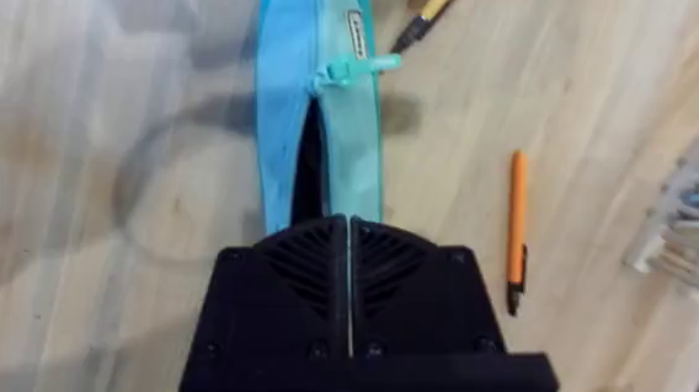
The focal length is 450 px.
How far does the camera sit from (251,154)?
13.60 inches

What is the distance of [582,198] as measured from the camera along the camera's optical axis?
0.391 m

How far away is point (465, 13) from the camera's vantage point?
341 millimetres

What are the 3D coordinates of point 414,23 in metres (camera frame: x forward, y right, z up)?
(0.330, 0.047, 0.128)

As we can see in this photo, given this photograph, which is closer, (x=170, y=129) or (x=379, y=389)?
(x=379, y=389)

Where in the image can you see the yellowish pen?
(436, 5)

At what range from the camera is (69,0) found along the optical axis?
0.303 meters

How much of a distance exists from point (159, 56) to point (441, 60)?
209 millimetres

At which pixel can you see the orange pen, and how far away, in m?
[517, 223], 0.381 m

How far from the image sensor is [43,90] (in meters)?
0.315

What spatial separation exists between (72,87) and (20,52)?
39 mm

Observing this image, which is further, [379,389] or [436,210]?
[436,210]

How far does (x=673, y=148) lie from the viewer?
1.284 feet

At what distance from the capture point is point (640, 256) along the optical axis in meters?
0.395

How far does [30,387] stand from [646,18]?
0.584 meters

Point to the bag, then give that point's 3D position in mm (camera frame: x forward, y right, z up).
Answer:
[316,111], at (257, -19, 48)

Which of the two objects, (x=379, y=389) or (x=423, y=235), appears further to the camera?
(x=423, y=235)

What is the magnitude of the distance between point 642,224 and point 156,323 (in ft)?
1.406

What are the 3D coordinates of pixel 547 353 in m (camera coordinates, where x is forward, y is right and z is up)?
(0.424, 0.185, -0.147)

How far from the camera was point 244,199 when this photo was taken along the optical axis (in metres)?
0.353
